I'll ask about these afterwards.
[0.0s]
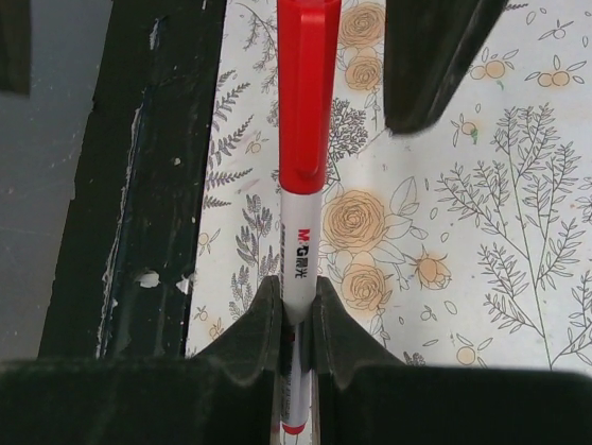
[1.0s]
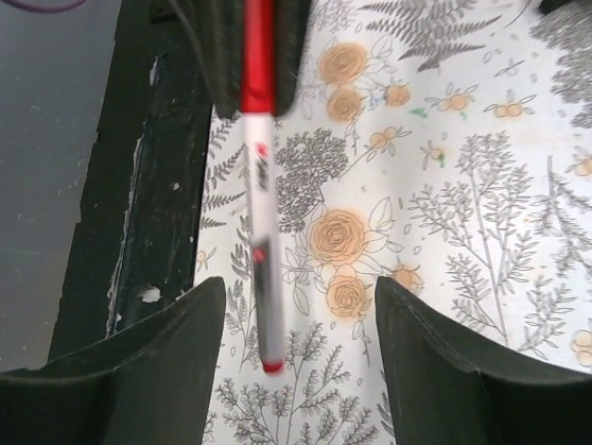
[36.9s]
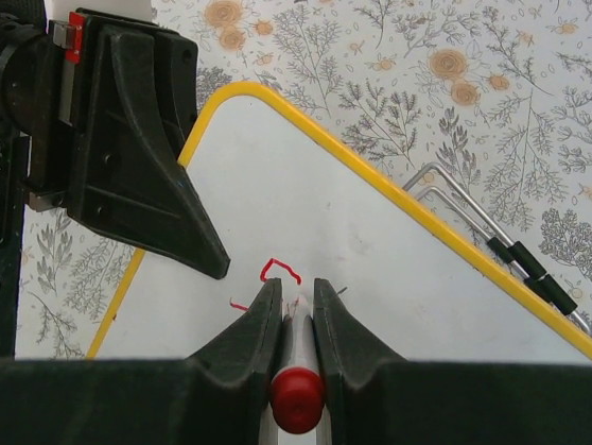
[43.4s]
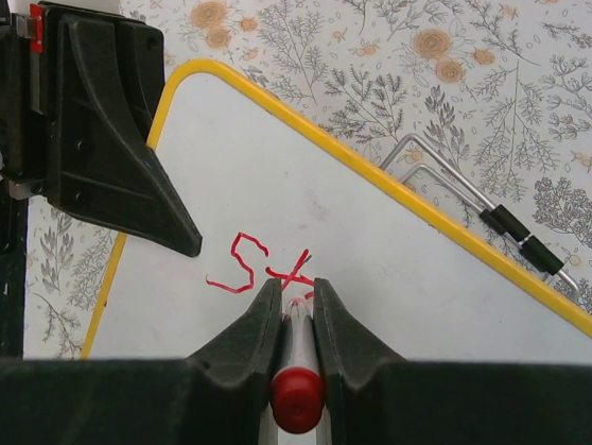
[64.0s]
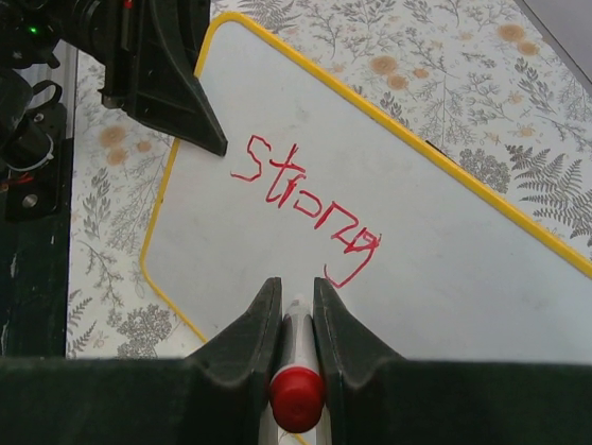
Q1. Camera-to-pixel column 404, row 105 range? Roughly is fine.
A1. 57 cm, roughly.

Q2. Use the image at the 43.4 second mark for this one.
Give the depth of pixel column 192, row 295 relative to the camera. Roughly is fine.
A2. The camera is 23 cm from pixel column 192, row 295.

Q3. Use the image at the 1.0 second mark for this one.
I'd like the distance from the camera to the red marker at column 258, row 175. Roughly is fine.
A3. About 14 cm.

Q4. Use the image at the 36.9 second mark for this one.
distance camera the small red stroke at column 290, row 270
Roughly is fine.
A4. Roughly 20 cm.

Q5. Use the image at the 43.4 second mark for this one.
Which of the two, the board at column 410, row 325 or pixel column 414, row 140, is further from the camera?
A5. That's pixel column 414, row 140.

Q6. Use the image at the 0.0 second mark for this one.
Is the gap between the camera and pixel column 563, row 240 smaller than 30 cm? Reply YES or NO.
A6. YES

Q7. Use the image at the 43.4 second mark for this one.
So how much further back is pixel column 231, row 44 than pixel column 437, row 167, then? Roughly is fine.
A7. Roughly 9 cm farther from the camera.

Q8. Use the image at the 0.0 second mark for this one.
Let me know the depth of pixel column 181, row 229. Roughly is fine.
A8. That's 30 cm.

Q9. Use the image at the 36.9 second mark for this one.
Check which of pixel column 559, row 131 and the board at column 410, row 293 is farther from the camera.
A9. Looks like pixel column 559, row 131.

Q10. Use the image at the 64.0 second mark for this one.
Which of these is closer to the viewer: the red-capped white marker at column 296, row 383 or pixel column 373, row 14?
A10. The red-capped white marker at column 296, row 383, it seems.

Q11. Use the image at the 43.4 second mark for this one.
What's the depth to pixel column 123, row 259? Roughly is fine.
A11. That's 25 cm.

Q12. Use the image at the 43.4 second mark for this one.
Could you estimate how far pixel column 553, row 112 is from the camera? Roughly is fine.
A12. It's about 40 cm away.

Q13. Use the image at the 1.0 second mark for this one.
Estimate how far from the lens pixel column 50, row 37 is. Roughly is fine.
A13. Roughly 48 cm.

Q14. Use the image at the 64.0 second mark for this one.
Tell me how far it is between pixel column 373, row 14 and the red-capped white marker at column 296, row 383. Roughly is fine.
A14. Looks like 71 cm.

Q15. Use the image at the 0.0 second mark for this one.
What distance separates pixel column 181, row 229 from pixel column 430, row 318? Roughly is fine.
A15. 18 cm or so.

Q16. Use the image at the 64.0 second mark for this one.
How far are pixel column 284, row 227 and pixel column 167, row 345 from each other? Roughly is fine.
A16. roughly 22 cm

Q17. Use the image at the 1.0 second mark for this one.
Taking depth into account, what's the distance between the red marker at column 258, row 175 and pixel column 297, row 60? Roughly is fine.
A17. It's about 4 cm.

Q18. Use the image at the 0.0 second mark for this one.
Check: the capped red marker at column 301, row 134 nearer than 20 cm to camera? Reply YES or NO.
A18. YES

